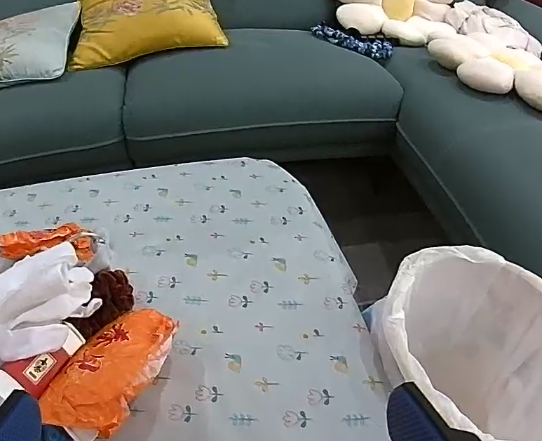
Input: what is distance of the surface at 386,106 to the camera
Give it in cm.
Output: 105 cm.
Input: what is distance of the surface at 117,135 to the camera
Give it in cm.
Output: 93 cm.
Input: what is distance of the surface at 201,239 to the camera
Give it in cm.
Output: 49 cm.
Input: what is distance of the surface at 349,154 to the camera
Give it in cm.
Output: 114 cm.
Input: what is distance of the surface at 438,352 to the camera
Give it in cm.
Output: 54 cm.
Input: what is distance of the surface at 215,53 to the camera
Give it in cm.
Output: 105 cm.
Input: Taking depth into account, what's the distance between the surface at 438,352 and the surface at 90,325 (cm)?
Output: 44 cm.
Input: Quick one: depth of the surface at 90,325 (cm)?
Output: 35 cm.
